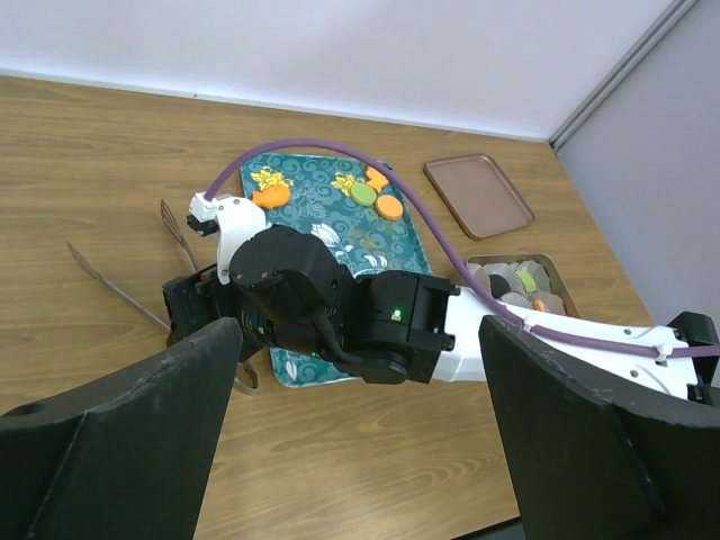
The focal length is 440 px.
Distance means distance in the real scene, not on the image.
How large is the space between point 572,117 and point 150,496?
114.6 cm

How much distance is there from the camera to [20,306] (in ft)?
1.522

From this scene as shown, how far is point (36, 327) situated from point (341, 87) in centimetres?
59.8

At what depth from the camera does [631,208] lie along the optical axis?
0.922 m

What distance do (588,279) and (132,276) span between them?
0.768m

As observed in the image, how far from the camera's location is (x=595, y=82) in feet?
3.100

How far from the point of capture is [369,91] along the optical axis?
81.2 cm

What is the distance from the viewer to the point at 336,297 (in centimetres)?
32.4

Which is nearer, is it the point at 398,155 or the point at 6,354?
the point at 6,354

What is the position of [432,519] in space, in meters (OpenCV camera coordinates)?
(0.079, 0.283, 0.502)

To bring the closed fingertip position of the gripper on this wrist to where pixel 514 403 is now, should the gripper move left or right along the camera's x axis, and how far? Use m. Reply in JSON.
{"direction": "right", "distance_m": 0.042}

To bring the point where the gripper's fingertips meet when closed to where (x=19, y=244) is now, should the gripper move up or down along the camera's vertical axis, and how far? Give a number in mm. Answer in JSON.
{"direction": "up", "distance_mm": 51}

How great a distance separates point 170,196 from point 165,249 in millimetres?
88

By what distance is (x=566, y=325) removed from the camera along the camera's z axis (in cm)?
32.6

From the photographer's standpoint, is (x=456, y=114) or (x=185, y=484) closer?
(x=185, y=484)

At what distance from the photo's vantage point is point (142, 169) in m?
0.606

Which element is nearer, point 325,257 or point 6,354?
point 325,257

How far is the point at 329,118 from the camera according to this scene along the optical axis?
0.805 m

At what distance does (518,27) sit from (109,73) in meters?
0.684

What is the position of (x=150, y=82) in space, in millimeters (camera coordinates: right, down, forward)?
(-340, -303, 692)

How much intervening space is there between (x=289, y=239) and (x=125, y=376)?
0.227 m

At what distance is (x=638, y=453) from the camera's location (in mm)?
64

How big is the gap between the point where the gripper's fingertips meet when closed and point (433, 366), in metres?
0.187

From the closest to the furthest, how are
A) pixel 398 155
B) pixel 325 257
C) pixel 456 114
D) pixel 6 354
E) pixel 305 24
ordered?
1. pixel 325 257
2. pixel 6 354
3. pixel 305 24
4. pixel 398 155
5. pixel 456 114

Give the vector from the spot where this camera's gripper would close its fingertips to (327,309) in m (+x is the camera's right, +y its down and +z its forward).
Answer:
(-0.024, 0.008, 0.166)

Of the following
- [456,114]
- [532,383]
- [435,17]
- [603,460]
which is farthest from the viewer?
[456,114]

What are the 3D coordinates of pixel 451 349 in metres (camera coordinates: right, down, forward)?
(0.062, 0.053, 0.310)
